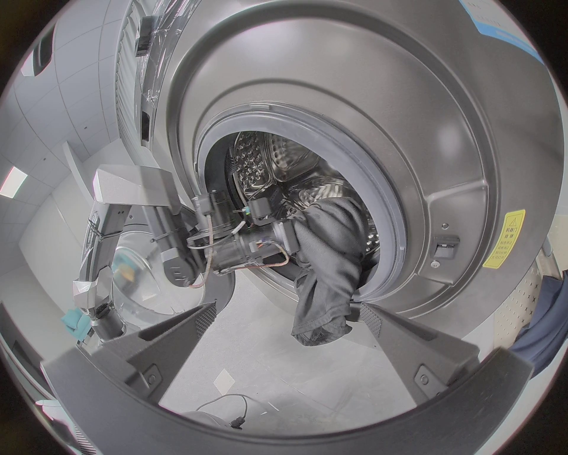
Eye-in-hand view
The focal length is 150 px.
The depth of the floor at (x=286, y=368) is 0.408 meters.
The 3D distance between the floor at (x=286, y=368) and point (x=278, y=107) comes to 0.651 meters.
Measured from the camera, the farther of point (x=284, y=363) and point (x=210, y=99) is point (x=284, y=363).
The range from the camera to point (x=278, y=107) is 0.091 meters.
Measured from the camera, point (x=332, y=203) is 0.216 meters away.
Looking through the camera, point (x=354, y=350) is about 0.373 meters away.
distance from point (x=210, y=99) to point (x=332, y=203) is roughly 0.197 meters
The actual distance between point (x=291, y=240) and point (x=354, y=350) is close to 0.451 meters.
